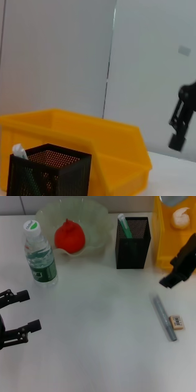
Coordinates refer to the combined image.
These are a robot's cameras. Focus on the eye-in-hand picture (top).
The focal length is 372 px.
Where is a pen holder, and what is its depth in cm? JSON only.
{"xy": [47, 185], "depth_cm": 42.1}
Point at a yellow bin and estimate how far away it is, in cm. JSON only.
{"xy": [84, 139], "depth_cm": 50.9}
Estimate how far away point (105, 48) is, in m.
0.954
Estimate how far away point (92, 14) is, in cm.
86.9
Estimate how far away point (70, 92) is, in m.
0.821
